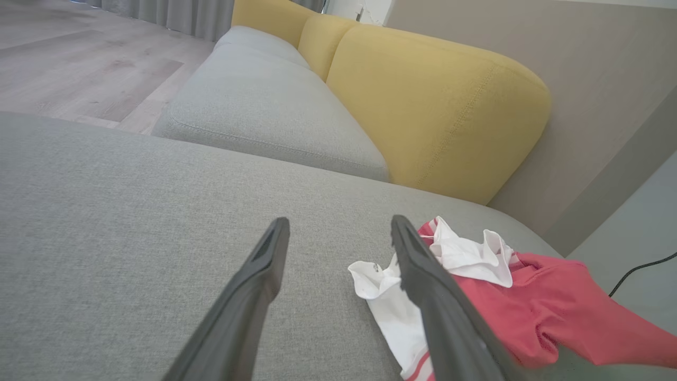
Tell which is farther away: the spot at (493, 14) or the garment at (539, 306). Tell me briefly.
Looks like the spot at (493, 14).
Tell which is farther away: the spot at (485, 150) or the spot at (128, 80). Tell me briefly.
Looks like the spot at (128, 80).
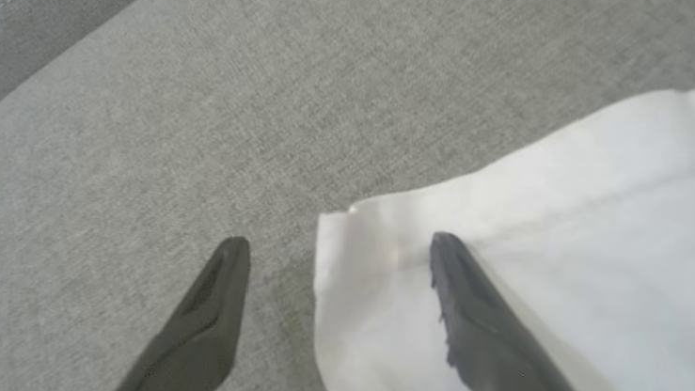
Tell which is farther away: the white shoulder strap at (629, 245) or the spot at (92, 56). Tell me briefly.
Looks like the spot at (92, 56).
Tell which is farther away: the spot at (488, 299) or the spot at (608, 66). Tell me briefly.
Looks like the spot at (608, 66).
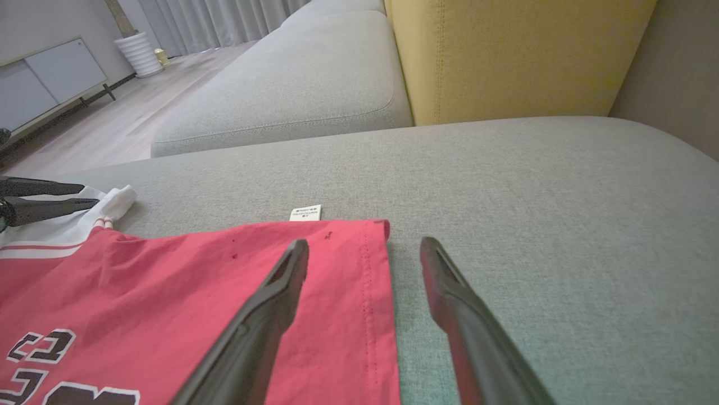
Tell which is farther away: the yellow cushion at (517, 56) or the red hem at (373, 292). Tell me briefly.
Looks like the yellow cushion.
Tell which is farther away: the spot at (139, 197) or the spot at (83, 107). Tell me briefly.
Looks like the spot at (83, 107).
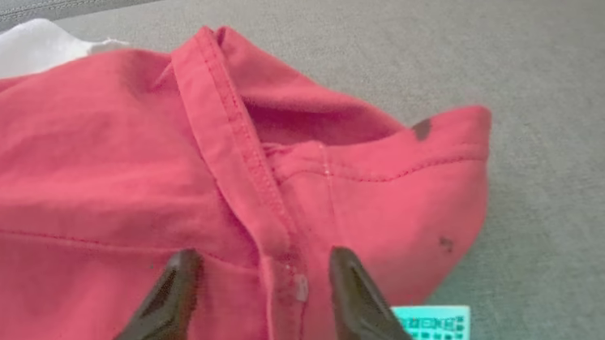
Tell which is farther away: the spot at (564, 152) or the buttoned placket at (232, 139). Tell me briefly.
Looks like the spot at (564, 152).
